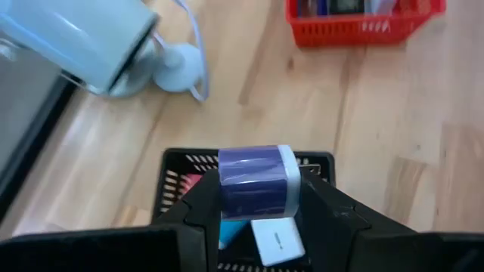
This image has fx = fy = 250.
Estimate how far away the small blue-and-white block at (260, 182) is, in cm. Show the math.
Actual size ≈ 3.1 cm
Edges: (221, 185), (300, 180)
Size in pixels = √((300 − 221)² + (185 − 180)²) = 79 px
Depth = focal length × actual size / size in pixels = 250 × 3.1 / 79 = 9.8 cm
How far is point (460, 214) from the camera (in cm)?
22.2
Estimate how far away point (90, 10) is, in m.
0.21
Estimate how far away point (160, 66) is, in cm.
30.9
